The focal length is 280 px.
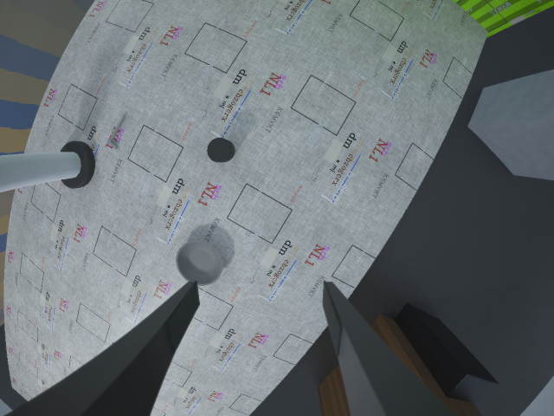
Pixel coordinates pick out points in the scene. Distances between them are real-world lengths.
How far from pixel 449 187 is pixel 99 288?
162.4cm

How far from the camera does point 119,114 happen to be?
1.383 ft

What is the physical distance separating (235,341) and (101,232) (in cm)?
33.6

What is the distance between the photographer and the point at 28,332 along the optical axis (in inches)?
20.09

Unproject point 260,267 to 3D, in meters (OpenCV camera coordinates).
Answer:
(-0.028, 0.102, 0.470)

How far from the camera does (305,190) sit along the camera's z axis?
0.45 m

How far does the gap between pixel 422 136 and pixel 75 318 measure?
2.704 ft

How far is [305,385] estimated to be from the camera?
157.6 centimetres

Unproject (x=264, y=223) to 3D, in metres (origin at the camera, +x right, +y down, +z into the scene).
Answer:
(-0.021, 0.025, 0.457)

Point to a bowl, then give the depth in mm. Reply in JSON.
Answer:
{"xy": [199, 263], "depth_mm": 464}

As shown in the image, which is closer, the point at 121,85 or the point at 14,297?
the point at 121,85

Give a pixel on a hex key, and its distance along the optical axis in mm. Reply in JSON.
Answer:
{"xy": [115, 132], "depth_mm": 421}

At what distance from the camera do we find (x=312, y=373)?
1557 mm

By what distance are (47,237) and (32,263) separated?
4.13 inches

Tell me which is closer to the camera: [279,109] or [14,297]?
[279,109]

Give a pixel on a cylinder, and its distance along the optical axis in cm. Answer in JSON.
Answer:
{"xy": [221, 150], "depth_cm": 39.7}

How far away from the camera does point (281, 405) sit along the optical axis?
5.289 feet

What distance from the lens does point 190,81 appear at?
41.4 cm

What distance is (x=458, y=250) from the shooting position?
1421 millimetres

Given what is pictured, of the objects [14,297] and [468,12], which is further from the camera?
[14,297]
